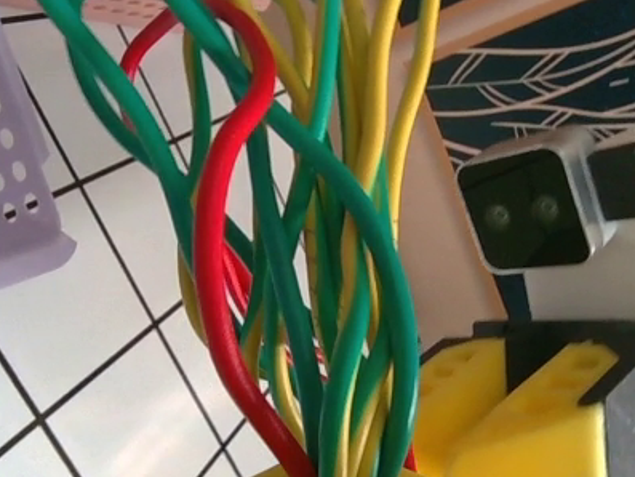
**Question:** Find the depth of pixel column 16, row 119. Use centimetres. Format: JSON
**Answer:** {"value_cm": 27.1}

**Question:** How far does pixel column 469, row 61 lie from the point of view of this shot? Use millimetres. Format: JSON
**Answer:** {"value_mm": 616}

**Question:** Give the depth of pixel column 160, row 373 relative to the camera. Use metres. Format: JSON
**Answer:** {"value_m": 0.405}

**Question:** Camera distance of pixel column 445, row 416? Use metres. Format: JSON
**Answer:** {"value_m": 0.176}

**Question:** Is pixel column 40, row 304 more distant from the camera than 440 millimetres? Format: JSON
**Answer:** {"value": false}

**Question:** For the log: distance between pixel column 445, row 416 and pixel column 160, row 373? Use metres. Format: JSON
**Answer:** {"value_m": 0.269}

